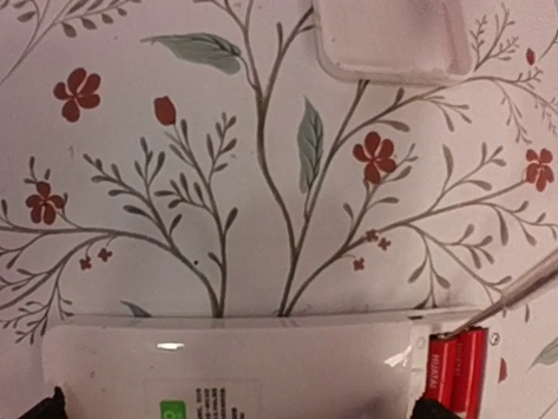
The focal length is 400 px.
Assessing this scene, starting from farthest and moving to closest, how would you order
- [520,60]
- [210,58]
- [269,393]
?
[520,60], [210,58], [269,393]

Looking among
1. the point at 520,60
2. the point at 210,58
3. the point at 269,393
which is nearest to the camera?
the point at 269,393

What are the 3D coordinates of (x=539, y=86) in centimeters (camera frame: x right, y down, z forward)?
(11.0, -5.1, 14.0)

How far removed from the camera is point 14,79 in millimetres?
108

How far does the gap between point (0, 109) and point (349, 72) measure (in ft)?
0.374

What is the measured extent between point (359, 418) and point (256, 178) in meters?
0.075

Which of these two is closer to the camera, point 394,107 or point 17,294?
point 17,294

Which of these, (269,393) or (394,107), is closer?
(269,393)

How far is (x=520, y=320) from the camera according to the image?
0.427 ft

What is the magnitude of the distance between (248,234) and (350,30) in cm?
7.5

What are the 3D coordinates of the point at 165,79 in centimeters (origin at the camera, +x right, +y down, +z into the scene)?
(-3.4, -4.0, 11.6)

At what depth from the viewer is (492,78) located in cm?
13.6

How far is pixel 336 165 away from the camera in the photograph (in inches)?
4.81

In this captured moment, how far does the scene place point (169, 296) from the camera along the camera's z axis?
0.111 meters

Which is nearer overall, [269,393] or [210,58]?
[269,393]

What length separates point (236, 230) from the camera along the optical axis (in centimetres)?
11.6

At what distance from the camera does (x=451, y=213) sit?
128 mm

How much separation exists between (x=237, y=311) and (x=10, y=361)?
0.076 metres

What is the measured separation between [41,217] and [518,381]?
7.03 inches

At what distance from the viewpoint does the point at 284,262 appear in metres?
0.117

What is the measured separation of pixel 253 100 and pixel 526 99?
4.33 inches

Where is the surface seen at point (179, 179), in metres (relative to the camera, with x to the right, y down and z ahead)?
(-0.029, -0.009, 0.114)

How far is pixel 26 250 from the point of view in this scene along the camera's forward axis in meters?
0.105
